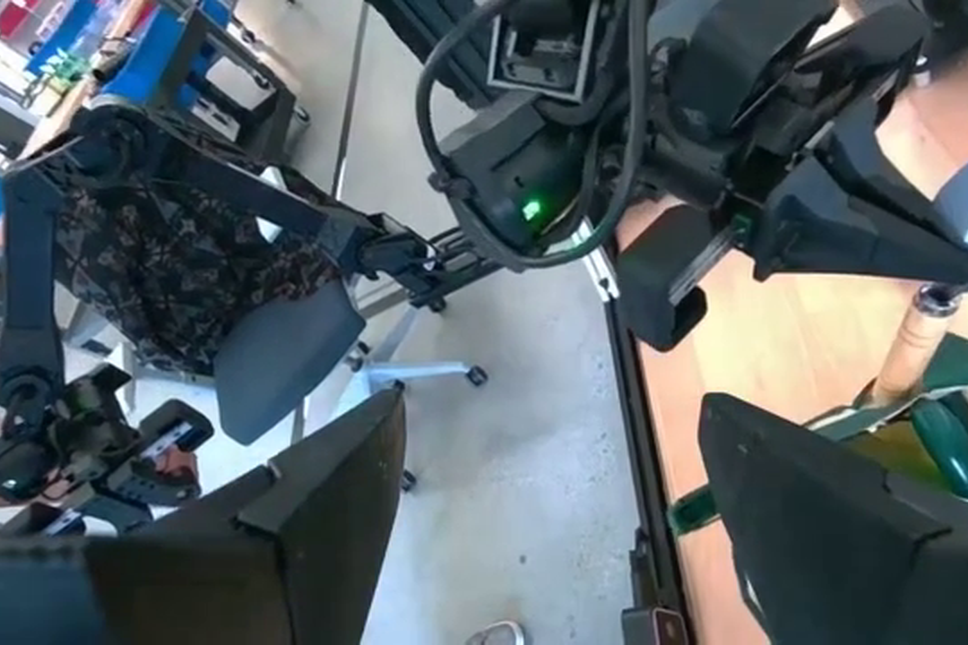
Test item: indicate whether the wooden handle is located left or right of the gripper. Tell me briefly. The answer is right.
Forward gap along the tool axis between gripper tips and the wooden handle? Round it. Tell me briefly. That'd be 0.14 m.
